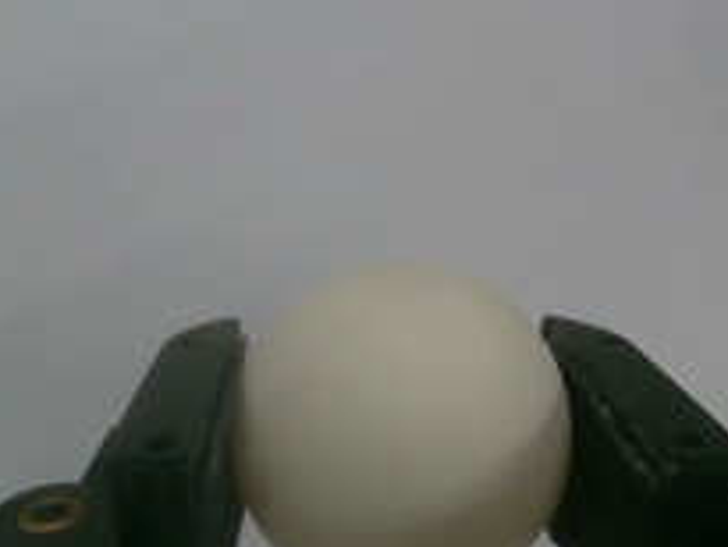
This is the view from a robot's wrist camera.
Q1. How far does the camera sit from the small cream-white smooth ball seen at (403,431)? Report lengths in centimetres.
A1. 7

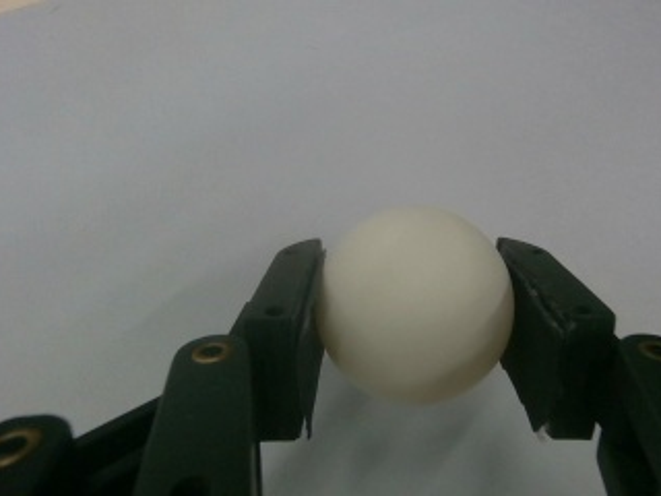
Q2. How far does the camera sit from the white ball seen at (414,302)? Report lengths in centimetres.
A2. 7

